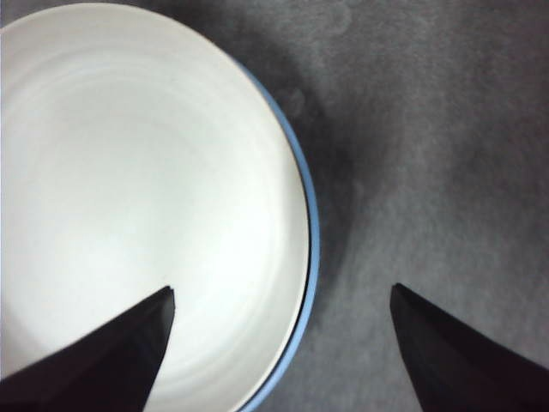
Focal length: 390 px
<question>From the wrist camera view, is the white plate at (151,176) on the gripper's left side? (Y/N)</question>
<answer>Y</answer>
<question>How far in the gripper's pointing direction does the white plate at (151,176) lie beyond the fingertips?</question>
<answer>Approx. 3.5 in.</answer>
